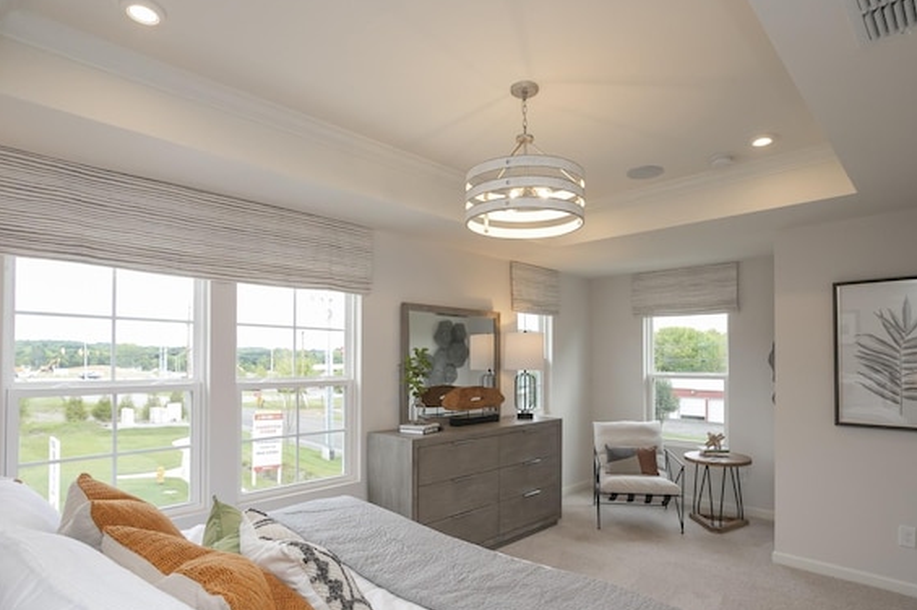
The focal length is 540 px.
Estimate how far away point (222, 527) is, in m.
1.762
